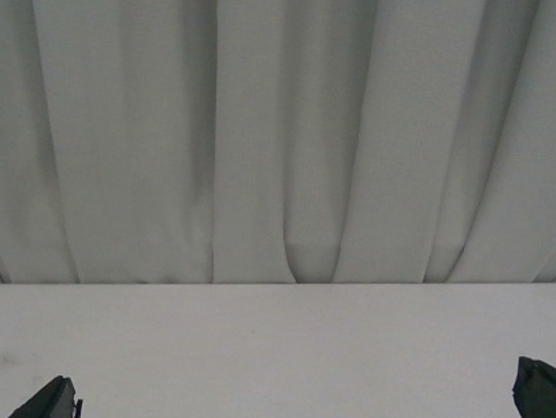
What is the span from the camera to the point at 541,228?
1.811 ft

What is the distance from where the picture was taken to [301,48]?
0.46 meters

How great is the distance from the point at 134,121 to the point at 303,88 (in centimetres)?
14.5

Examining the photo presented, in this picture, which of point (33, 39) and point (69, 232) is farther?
point (69, 232)

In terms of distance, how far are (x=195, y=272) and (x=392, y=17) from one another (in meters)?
0.31

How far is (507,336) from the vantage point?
0.53 m

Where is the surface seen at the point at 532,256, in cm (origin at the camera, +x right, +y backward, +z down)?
(26.0, -58.0, 5.0)

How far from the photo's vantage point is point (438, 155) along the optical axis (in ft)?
1.61

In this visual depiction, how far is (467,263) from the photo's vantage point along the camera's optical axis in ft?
1.91

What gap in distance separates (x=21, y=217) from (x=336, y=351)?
329 mm

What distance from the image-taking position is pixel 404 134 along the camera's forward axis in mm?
479

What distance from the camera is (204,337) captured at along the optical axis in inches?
19.78

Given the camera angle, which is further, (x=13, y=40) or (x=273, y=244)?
(x=273, y=244)

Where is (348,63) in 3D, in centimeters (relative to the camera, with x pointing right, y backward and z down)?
(5.8, -47.4, -12.0)

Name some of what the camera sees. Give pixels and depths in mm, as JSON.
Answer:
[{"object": "pale curtain", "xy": [230, 99], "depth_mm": 451}]

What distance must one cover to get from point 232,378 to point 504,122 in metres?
0.32

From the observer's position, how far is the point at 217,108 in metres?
0.46
